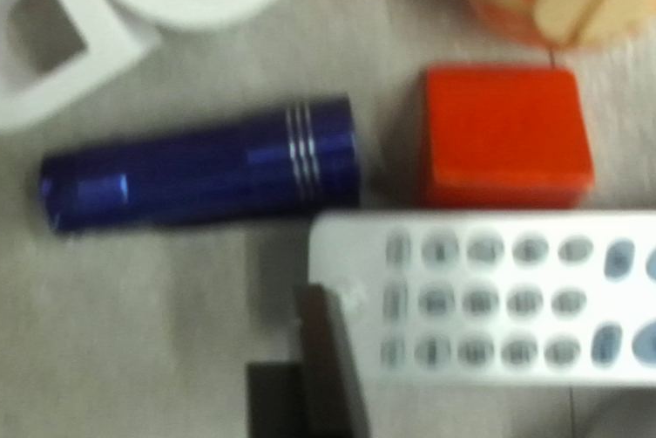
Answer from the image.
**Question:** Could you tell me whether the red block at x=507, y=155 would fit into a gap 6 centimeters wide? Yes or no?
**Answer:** Yes

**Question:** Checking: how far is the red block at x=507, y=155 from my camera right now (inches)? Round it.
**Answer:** It's 9 inches away.

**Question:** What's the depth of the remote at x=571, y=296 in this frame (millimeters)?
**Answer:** The camera is 259 millimeters from the remote at x=571, y=296.

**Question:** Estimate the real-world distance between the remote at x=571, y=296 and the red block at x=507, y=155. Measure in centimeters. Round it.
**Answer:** 5 centimeters

